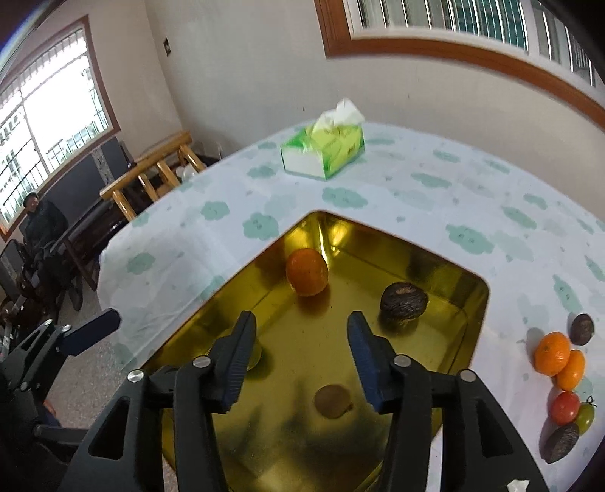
Q1. Work out how far the dark wrinkled fruit at (404, 305) is from the camera's viewpoint. Measure in mm. Return JSON.
A1. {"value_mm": 161}

Q2. Could you estimate how far the small brown fruit at (334, 401) is from the camera? Measure in mm. Return JSON.
A2. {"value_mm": 146}

Q3. Could you tell me how far apart the dark wrinkled fruit at (404, 305) and the green tissue box at (323, 153) really are? Measure in mm. Return JSON.
A3. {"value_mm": 260}

Q4. For my depth test, please say which of the point at (190, 296) and the gold tray at (480, 299) is the farther object. Return JSON.
A4. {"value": "point at (190, 296)"}

Q5. Is the point at (327, 195) further away from the camera than the point at (430, 330)? Return JSON.
A5. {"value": true}

Q6. What's the z-distance of the green tissue box at (323, 153) from the camera? Measure in mm. Return JSON.
A6. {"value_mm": 328}

Q7. If you measured straight from the small brown fruit at (334, 401) to the point at (316, 70) with a ruler, what would you get? Measure in mm. Return JSON.
A7. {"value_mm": 1065}

Q8. How far into the scene is the point at (442, 389), counting from the camera? Measure in mm. Return JSON.
A8. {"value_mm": 63}

